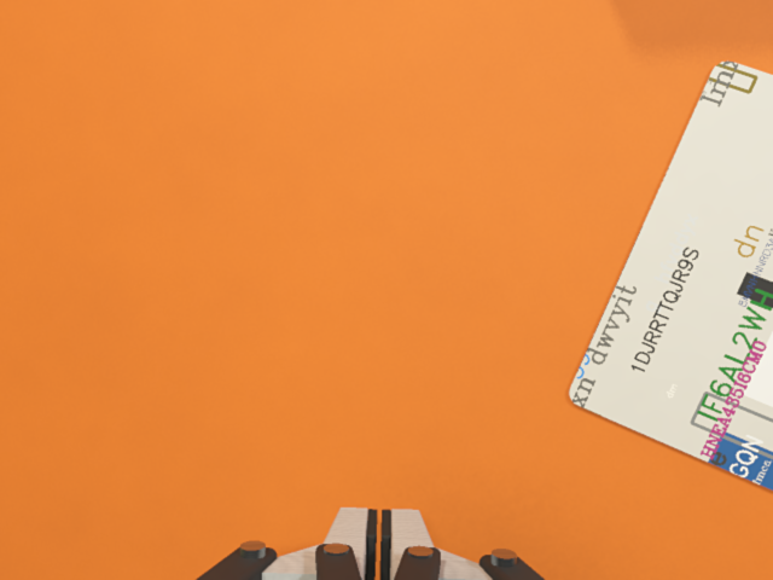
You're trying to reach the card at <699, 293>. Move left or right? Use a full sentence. Relative to the gripper, the card at <699, 293> is on the right.
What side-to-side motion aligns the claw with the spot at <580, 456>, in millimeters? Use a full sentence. The side offset from the fingertips to the spot at <580, 456> works out to 49 millimeters right.
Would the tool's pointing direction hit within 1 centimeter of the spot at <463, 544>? No.
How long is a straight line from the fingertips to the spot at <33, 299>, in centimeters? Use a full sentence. The distance from the fingertips to the spot at <33, 299> is 11.8 centimeters.
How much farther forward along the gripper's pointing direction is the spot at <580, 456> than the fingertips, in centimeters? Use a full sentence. The approach depth from the fingertips to the spot at <580, 456> is about 1.0 centimeters.
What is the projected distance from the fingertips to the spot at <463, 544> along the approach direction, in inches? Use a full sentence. The forward distance from the fingertips along the gripper's pointing direction to the spot at <463, 544> is 0.7 inches.
